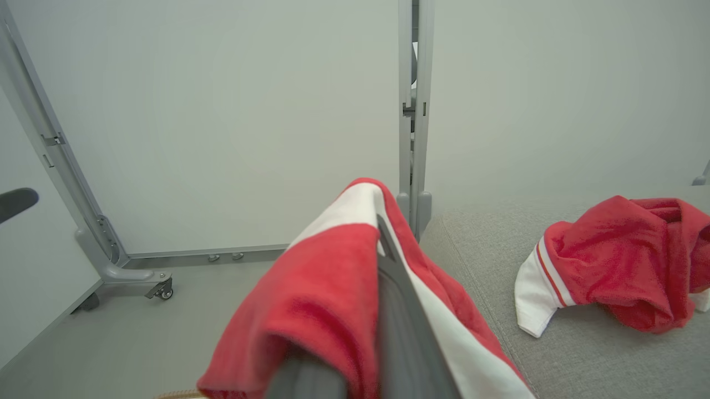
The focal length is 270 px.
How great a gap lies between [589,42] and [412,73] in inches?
17.59

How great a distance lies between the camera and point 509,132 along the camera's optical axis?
0.748m

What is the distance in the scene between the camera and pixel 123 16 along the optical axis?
0.619 metres

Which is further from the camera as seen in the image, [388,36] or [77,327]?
[77,327]

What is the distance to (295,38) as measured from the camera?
0.653 meters

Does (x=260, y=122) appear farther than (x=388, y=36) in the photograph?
Yes

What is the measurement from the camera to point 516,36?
25.57 inches

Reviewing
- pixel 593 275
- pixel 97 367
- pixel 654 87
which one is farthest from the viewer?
pixel 654 87

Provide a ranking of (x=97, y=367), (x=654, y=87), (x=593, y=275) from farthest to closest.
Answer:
(x=654, y=87), (x=97, y=367), (x=593, y=275)

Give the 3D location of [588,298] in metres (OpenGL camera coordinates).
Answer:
(0.214, -0.091, -0.240)

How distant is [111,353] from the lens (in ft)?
2.178

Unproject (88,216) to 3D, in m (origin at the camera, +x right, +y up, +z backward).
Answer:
(-0.794, -0.053, -0.791)

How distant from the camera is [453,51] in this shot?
2.183ft

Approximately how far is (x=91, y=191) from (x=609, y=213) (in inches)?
46.49

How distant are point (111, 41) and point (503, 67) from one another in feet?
3.204

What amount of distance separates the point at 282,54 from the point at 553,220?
0.673 meters

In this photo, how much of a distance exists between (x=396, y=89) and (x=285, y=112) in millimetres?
297

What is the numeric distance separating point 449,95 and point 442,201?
311 millimetres

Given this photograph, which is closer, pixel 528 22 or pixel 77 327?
pixel 528 22

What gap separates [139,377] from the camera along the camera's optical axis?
1.982 feet

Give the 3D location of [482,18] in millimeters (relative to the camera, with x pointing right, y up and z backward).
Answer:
(308, 433, -634)

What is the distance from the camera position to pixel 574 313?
10.54 inches

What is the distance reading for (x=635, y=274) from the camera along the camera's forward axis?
0.734 ft
